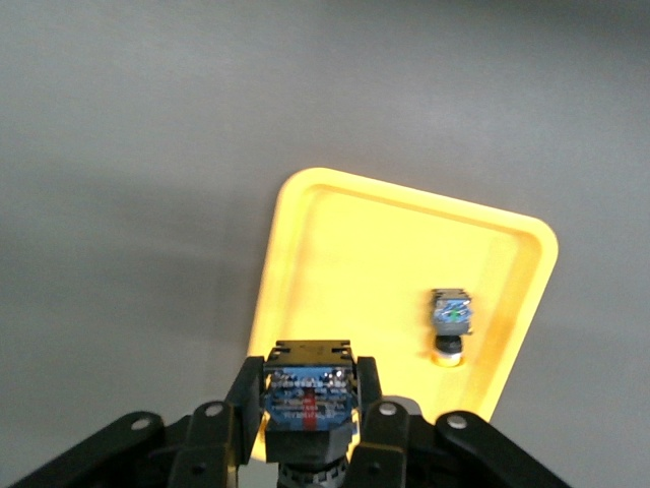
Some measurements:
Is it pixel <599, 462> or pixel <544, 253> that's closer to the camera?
Pixel <544, 253>
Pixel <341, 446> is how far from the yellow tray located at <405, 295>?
28.6 cm
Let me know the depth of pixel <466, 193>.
38.0 cm
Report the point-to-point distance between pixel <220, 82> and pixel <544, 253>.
34.0 cm
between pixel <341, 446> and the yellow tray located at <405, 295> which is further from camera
The yellow tray located at <405, 295>
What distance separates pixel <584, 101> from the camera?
35.4 cm
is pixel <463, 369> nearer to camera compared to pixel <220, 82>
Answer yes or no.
No
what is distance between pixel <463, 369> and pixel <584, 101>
29.2 cm
